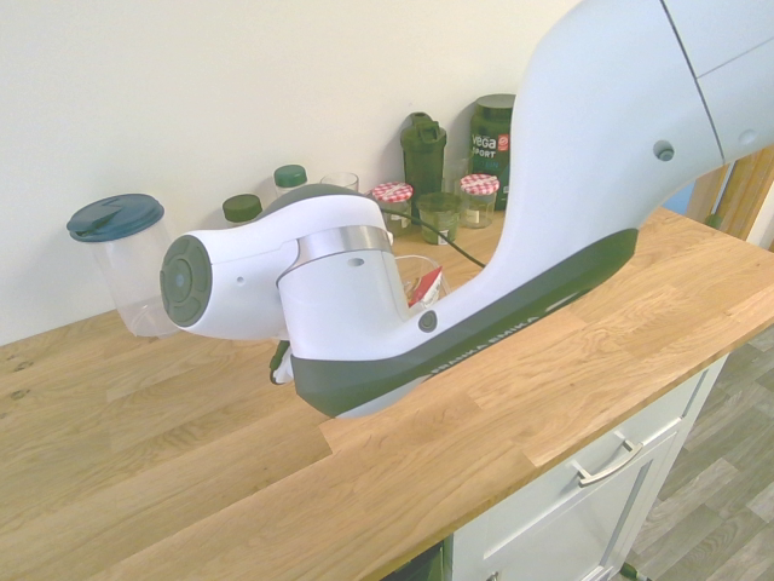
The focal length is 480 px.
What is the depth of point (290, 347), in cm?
51.5
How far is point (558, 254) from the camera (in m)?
0.25
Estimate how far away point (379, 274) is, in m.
0.35
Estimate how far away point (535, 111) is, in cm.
23.9
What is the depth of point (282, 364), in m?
0.52
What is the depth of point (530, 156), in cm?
24.4
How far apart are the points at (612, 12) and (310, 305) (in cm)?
24.4
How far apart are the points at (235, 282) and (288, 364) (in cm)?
19.6
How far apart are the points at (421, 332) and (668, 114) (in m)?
0.17
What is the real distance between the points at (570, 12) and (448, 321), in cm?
17.3
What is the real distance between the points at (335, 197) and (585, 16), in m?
0.20
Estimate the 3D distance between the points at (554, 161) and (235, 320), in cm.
25.0
